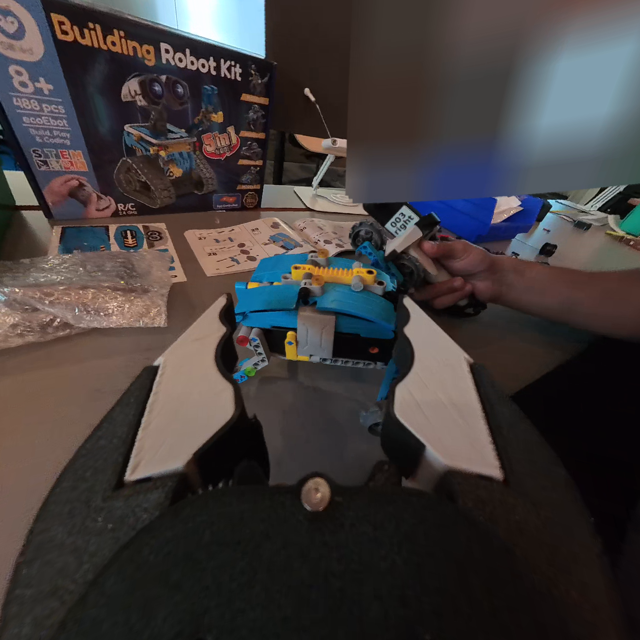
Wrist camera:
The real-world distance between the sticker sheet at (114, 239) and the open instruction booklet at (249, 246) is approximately 176 mm.
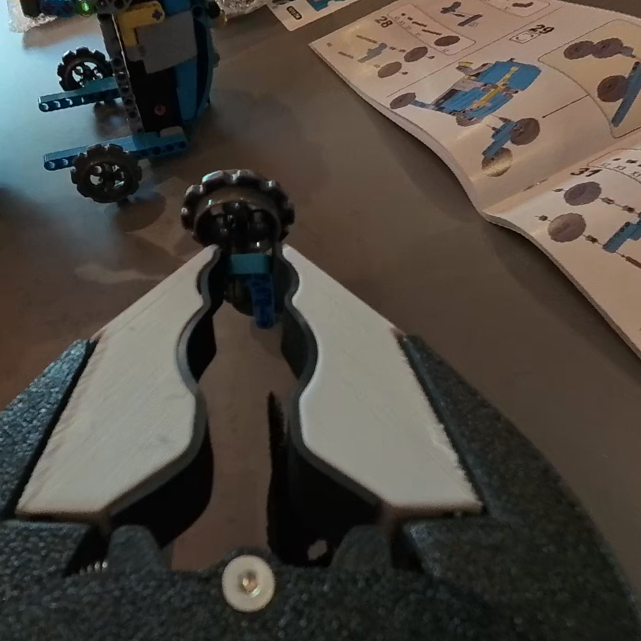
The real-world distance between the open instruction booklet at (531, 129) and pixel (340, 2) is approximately 194 mm.
